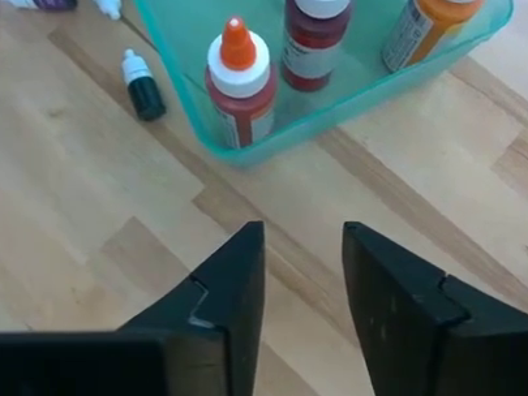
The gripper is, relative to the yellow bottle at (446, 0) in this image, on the left.
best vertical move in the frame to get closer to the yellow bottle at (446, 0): up
